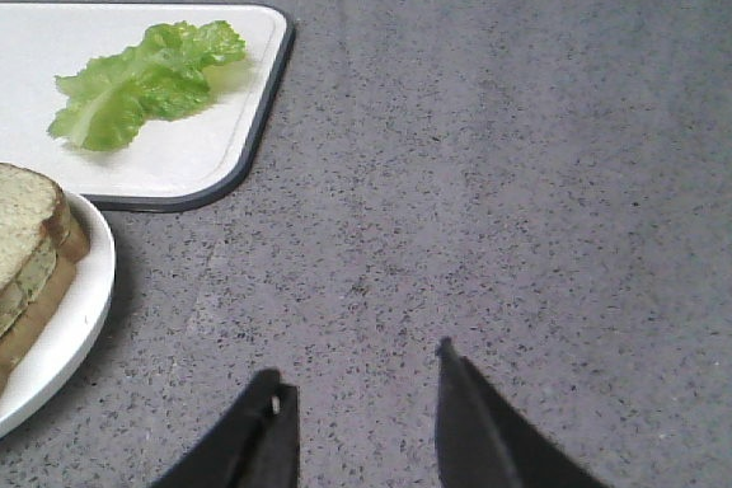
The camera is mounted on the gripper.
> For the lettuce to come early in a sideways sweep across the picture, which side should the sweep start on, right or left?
Left.
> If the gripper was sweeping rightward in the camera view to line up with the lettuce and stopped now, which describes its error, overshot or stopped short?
Overshot.
